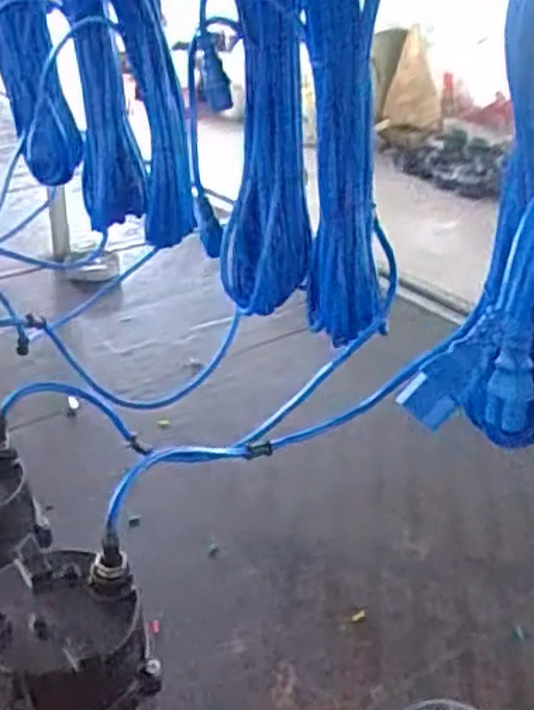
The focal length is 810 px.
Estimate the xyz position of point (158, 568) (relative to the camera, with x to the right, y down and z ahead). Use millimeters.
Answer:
(-122, 239, 901)

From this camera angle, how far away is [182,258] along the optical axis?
1.549 m

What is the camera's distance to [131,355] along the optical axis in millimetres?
1344

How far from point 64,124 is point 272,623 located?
66.0 cm

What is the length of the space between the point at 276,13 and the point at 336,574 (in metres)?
0.594

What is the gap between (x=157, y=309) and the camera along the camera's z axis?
1528mm

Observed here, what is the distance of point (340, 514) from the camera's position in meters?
1.007

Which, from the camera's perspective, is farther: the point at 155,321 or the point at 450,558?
the point at 155,321

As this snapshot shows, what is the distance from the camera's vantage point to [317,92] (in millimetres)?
671

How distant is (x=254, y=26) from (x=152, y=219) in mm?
361

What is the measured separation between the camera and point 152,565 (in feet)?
2.956

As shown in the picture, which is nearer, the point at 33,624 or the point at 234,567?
the point at 33,624

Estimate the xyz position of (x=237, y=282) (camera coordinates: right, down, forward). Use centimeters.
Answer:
(-2.9, -7.0, 79.1)

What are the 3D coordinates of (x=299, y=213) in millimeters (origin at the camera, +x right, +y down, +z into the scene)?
(29, -126, 734)

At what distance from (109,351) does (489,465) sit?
0.641 meters

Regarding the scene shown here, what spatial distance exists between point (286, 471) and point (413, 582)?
0.229m

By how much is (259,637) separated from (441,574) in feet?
0.757

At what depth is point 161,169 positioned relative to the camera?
943 millimetres

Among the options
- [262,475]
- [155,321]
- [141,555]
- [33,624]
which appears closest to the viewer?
[33,624]

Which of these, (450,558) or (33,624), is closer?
(33,624)

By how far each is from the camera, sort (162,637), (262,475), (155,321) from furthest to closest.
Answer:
(155,321)
(262,475)
(162,637)

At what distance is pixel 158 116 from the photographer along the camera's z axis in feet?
2.867

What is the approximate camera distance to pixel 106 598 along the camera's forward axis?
551 mm
